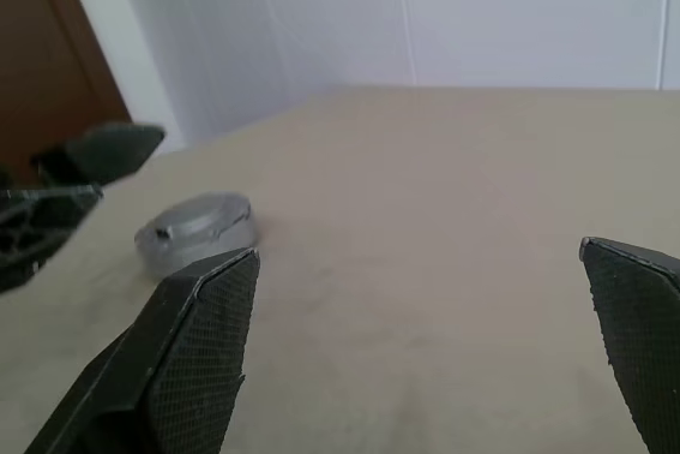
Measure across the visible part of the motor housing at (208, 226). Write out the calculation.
Physical size ≈ 8.9 cm
Opposite edges: (138, 251), (252, 211)
Size in pixels = √((252 − 138)² + (251 − 211)²) = 121 px
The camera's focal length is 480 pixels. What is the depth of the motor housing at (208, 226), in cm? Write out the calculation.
Depth = focal length × physical size / size in pixels = 480 × 8.9 / 121 = 35.3 cm
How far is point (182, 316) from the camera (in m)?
0.07
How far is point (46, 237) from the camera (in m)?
0.19
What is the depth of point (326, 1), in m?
0.83
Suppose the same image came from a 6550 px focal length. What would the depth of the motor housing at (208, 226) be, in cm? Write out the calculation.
Depth = focal length × physical size / size in pixels = 6550 × 8.9 / 121 = 481.8 cm
